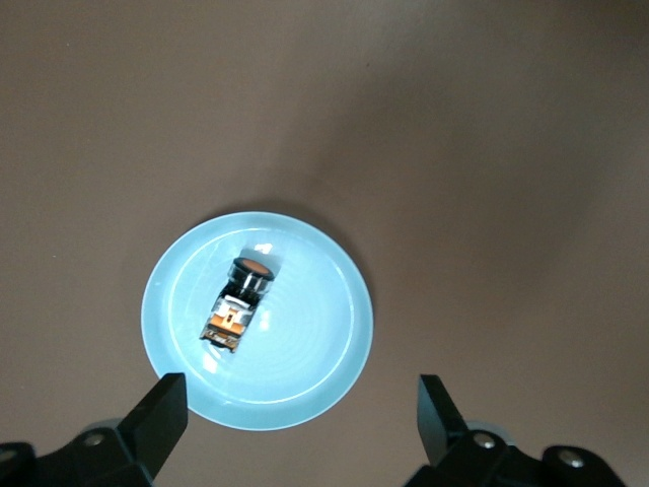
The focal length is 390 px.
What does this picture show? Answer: A small object with clear, black and orange parts rests on a light blue plate on a brownish surface, with two black gripper fingers at the bottom edge.
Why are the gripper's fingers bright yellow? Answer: The gripper's fingers are black, not bright yellow.
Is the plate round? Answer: Yes, the plate is round.
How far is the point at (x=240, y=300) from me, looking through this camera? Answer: The camera is 29.2 cm from the point at (x=240, y=300).
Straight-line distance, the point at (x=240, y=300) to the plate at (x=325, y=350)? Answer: About 8.9 cm.
